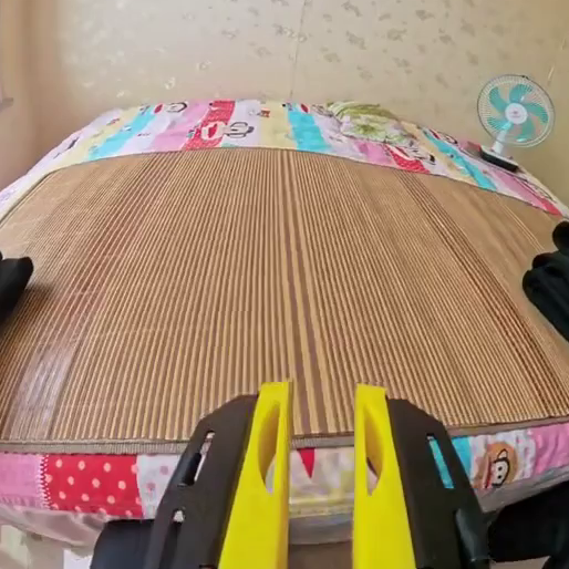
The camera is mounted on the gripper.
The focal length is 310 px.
Input: Depth to the patchwork quilt at [88, 482], please. Round it.
Output: 0.22 m
Input: Distance from camera: which is greater, the bamboo mat at [275, 282] or the surface at [485, 457]?
Output: The bamboo mat at [275, 282]
Input: Going by depth from the camera, is the surface at [489, 216] the nearer one relative to the surface at [559, 205]?
Output: Yep
Input: In the actual world, the bamboo mat at [275, 282] is how far from the patchwork quilt at [88, 482]? Round it.
Output: 0.32 m
Input: How much is the distance from the surface at [256, 296] to the surface at [520, 309]? Round it.
Output: 0.45 m
Input: What's the distance from my viewpoint to the surface at [520, 309]? Round it.
Output: 0.46 m
Input: does the surface at [256, 296] sit further than 0.7 m away from the lens
Output: Nope
Input: Farther one, the surface at [541, 226] or the surface at [262, 311]?
Output: The surface at [541, 226]
